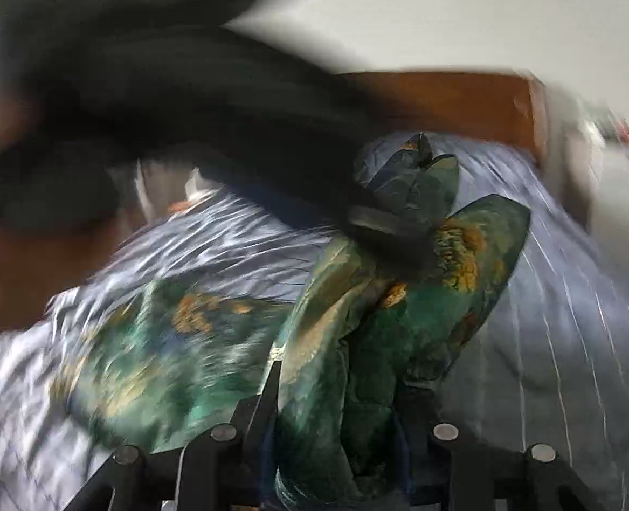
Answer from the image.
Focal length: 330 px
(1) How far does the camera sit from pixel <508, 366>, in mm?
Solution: Around 292 mm
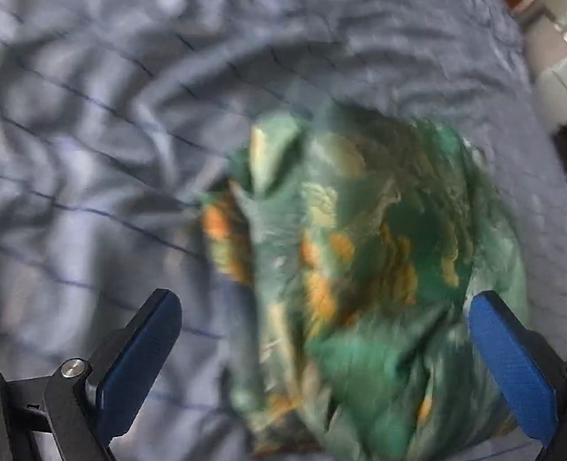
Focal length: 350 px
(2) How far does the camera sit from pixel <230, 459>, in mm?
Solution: Around 178 mm
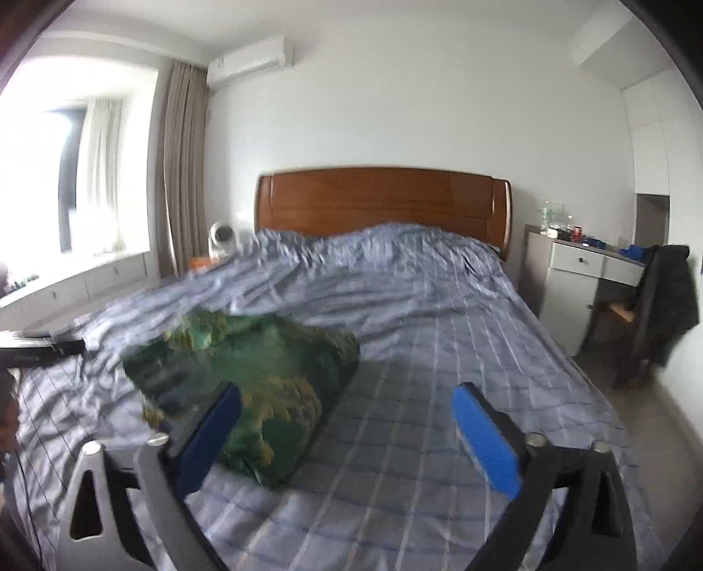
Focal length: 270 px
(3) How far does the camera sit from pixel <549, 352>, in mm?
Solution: Around 537 mm
